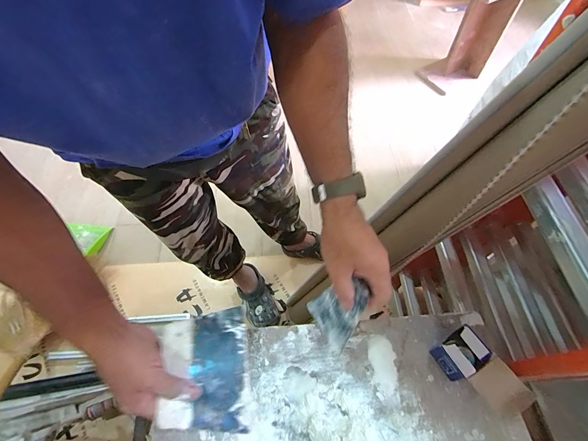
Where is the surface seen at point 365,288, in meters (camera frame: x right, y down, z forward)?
(0.080, 0.076, 0.335)

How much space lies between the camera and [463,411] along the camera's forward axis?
373mm

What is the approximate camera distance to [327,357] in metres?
0.411

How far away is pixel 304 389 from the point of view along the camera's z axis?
0.389 metres

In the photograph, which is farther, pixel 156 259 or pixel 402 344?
pixel 156 259

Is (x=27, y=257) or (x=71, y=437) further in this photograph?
(x=71, y=437)

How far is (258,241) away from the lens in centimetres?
117.1

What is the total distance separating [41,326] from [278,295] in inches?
31.14

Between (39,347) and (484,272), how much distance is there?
51.02 inches

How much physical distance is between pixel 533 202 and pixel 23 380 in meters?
1.347

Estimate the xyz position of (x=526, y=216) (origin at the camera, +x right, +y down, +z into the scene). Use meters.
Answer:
(0.495, -0.009, 0.639)

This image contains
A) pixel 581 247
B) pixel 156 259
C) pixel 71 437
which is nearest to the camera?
pixel 581 247

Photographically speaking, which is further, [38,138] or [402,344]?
[402,344]

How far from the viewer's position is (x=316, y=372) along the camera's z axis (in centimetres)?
40.1

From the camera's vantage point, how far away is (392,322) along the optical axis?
0.436 metres

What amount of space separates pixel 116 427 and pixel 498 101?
3.868ft

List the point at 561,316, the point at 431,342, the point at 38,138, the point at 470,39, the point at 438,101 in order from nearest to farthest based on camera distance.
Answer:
1. the point at 38,138
2. the point at 431,342
3. the point at 561,316
4. the point at 470,39
5. the point at 438,101

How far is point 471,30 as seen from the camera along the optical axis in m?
1.377

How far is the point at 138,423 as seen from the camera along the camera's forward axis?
2.821 ft

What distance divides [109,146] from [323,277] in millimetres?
860

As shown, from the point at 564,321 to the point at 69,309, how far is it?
770mm

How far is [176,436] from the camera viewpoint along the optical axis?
14.39 inches

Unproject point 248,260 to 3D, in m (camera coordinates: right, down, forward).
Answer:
(-0.163, 0.145, 1.086)
